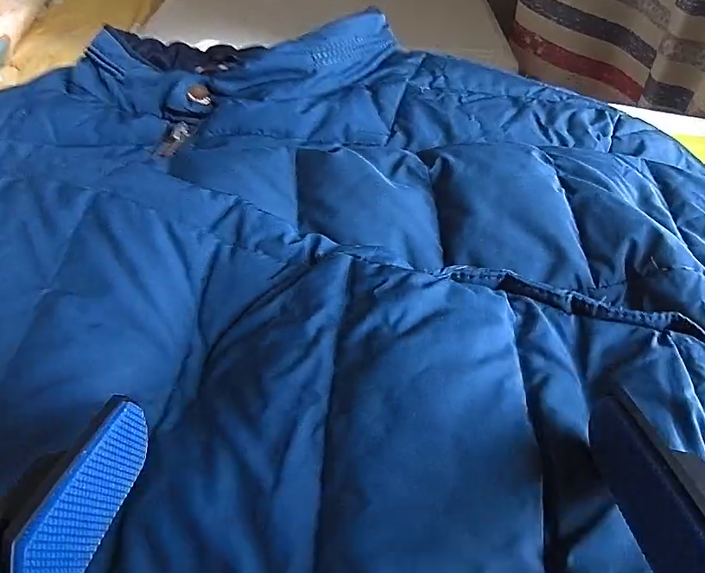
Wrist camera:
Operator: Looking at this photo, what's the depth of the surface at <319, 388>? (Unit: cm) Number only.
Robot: 11.5
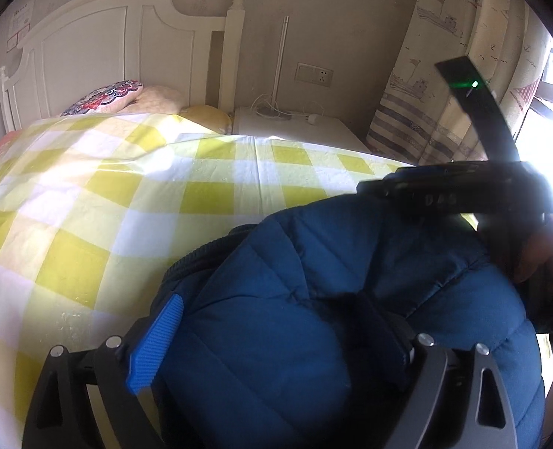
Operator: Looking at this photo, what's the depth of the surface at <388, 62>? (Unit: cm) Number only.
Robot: 81.2
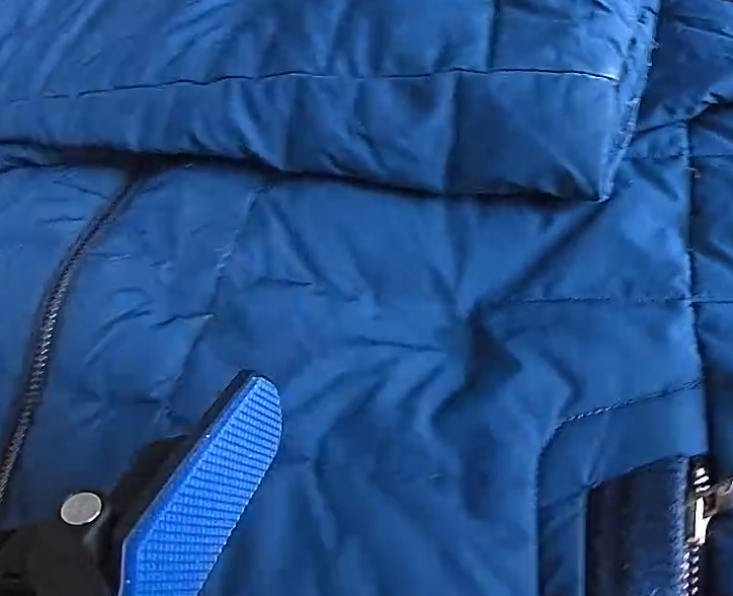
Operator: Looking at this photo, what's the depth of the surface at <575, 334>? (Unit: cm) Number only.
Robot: 14.1
